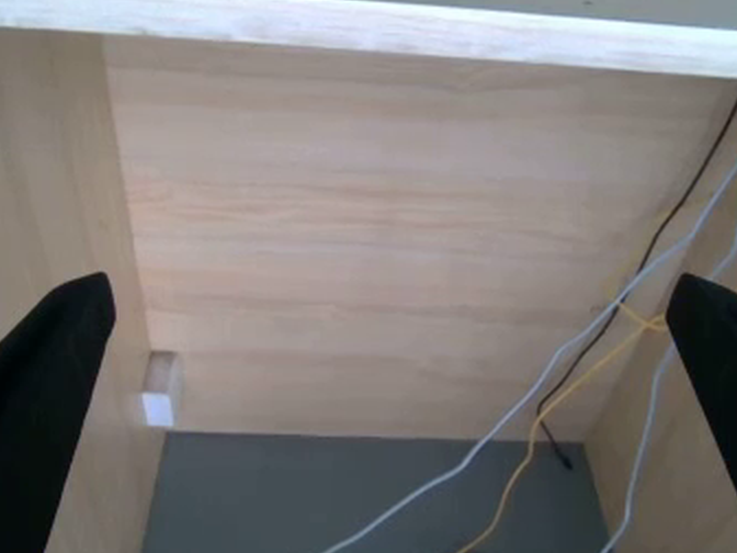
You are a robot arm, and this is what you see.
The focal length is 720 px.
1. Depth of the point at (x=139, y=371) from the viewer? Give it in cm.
100.6 cm.
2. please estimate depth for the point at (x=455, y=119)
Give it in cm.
86.5 cm.
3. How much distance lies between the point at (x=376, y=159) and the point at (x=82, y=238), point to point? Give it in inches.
13.9 in.
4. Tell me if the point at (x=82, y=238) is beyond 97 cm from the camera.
No.
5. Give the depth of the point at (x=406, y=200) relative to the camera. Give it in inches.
36.9 in.
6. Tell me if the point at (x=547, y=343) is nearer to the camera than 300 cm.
Yes.
